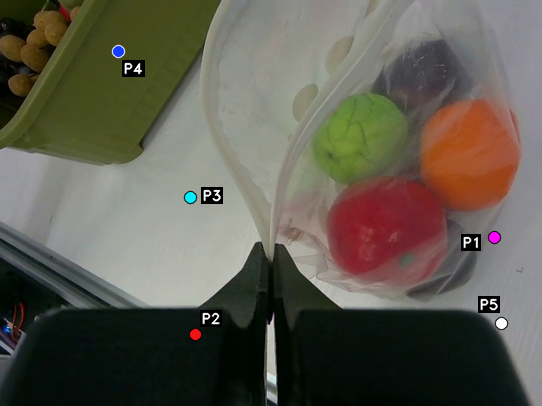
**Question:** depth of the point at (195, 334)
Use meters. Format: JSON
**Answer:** {"answer_m": 0.033}

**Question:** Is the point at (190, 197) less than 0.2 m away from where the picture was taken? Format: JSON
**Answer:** {"answer": false}

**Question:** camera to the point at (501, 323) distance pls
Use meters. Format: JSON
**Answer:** {"answer_m": 0.285}

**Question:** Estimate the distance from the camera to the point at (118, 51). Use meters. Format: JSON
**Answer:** {"answer_m": 0.323}

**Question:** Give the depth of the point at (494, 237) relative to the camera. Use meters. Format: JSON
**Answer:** {"answer_m": 0.294}

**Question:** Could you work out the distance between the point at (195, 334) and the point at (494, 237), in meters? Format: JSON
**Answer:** {"answer_m": 0.332}

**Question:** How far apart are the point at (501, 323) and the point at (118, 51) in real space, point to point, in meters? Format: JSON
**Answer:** {"answer_m": 0.436}

